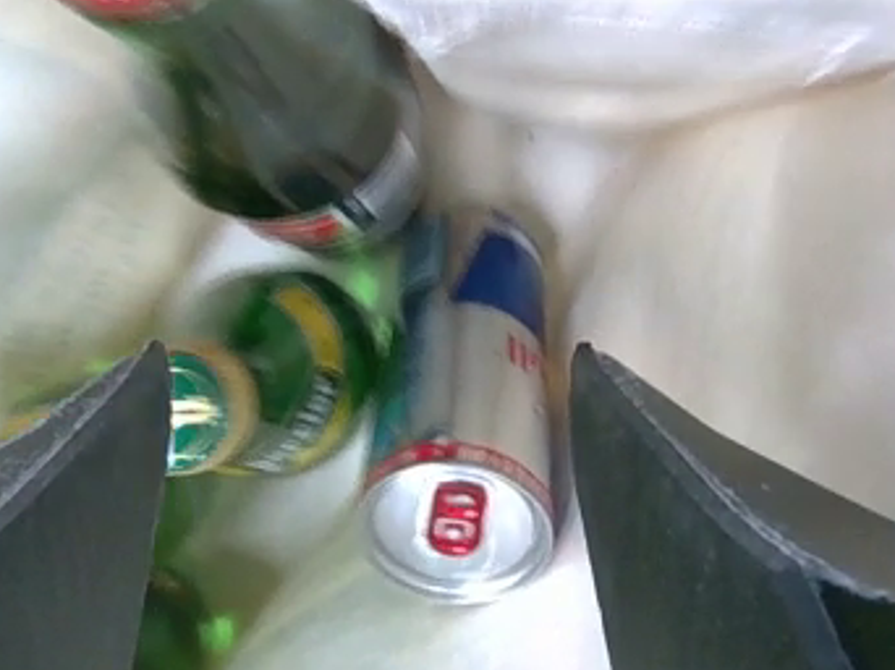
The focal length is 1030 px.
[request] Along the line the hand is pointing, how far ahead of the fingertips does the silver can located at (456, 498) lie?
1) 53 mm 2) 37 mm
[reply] 2)
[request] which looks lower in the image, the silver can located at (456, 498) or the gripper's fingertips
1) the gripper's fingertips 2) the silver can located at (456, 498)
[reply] 2)
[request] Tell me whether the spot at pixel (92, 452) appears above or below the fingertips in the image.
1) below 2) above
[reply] 1)
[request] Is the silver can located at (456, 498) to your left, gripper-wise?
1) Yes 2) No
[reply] 2)
